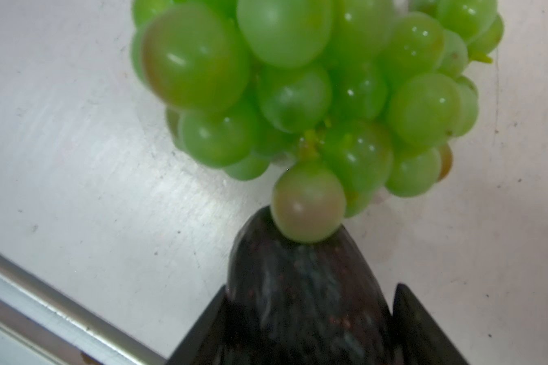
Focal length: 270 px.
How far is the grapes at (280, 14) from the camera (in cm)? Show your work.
True size ≈ 1.7 cm
Opposite edges: (236, 12), (332, 17)
Apparent size = √((332 − 236)² + (17 − 12)²) = 96 px
Distance from the camera = focal length × true size / apparent size = 270 × 1.7 / 96 = 4.8 cm
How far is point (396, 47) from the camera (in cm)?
7.1
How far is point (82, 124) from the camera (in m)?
0.115
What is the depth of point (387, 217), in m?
0.123
